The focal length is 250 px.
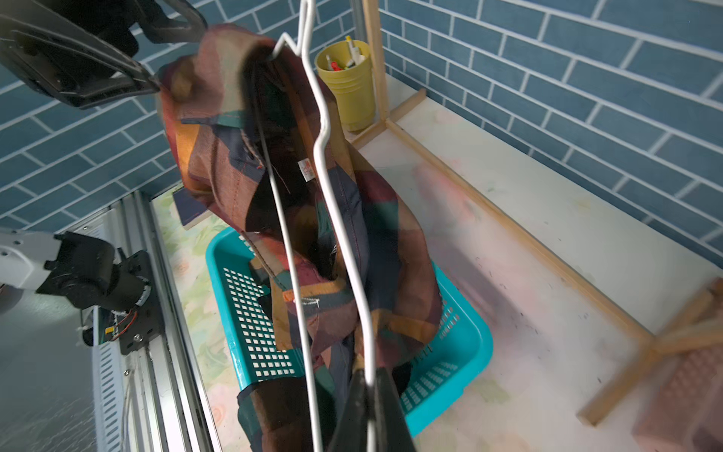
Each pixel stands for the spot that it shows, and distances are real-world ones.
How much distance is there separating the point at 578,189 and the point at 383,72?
0.441 m

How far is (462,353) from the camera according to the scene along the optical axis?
30.4 centimetres

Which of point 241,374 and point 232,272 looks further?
point 232,272

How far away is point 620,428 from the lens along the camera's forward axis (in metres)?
0.303

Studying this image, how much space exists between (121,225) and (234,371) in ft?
1.534

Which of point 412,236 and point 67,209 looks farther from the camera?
point 67,209

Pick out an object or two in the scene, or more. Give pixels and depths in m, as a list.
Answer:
- yellow cup [348, 86]: 0.524 m
- teal basket [469, 352]: 0.289 m
- plaid shirt [227, 164]: 0.201 m

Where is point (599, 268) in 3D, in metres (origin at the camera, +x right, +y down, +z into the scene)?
(0.371, 0.049, 0.402)

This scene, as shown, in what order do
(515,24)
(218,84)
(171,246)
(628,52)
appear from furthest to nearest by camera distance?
(171,246) > (515,24) > (628,52) > (218,84)

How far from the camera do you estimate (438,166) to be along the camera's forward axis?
1.777ft

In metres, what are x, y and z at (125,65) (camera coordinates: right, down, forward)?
(-0.155, -0.102, 0.164)

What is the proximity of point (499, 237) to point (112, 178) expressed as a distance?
34.31 inches

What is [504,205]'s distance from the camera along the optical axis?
0.482m

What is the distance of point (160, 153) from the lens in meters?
0.636

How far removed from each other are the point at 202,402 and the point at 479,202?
0.563 metres

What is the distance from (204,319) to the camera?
453mm

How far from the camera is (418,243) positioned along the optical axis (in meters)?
0.308

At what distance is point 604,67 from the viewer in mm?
375
